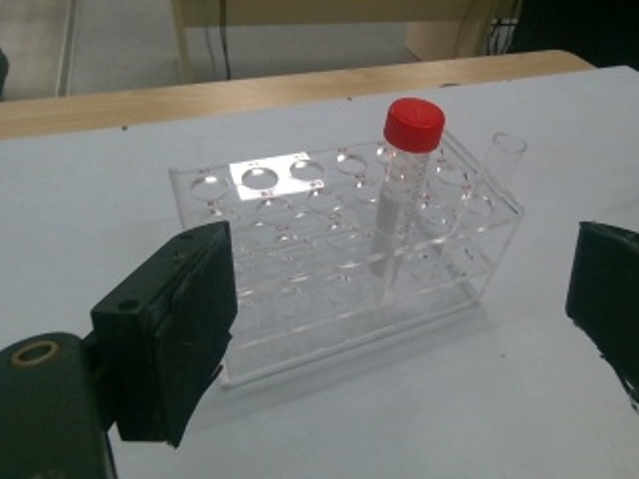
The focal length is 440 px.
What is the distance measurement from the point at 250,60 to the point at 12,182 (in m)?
1.90

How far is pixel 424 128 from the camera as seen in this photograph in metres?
0.15

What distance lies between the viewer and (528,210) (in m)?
0.32

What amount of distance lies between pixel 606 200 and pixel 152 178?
1.144 ft

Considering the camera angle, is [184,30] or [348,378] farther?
[184,30]

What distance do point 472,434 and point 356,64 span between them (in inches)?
82.76

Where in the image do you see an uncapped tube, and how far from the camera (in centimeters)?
(504,164), 18.8 centimeters

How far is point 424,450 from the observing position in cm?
19.3

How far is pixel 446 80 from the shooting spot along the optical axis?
1.659 feet

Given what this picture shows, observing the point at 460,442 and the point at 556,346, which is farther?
the point at 556,346

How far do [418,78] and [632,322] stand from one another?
481 mm

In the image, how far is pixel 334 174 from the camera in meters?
0.22

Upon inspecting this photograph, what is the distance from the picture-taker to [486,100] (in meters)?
0.43

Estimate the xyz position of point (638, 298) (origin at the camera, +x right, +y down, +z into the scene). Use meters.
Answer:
(0.059, 0.011, 0.075)

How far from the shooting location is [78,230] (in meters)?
0.28

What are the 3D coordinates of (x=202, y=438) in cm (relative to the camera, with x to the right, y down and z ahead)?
(-5.1, 8.7, 19.5)

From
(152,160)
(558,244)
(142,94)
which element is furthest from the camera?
(142,94)

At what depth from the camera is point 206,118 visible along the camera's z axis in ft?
1.24
